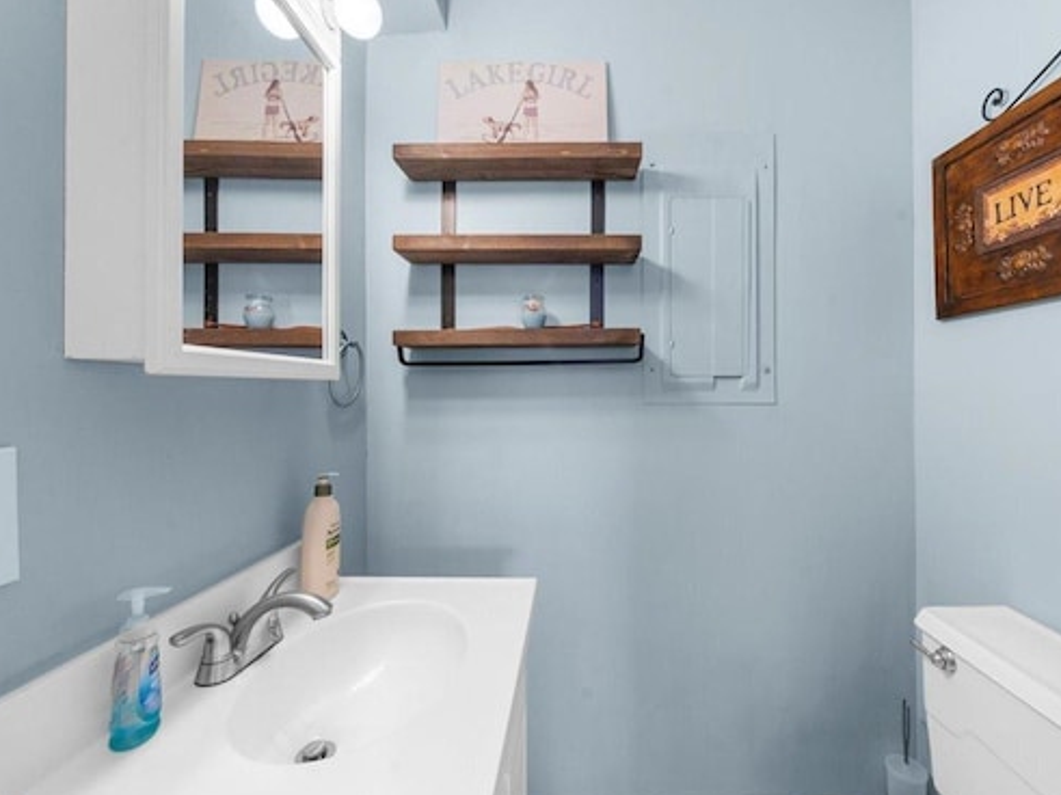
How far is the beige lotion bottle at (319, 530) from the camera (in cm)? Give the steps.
Opposite edges: (324, 473), (318, 596)
Physical span ≈ 22.8 cm
Span in pixels = sqrt((324 - 318)^2 + (596 - 473)^2) = 123 px
Focal length ≈ 520 px
Depth = focal length * physical span / span in pixels = 520 * 22.8 / 123 = 96.4 cm
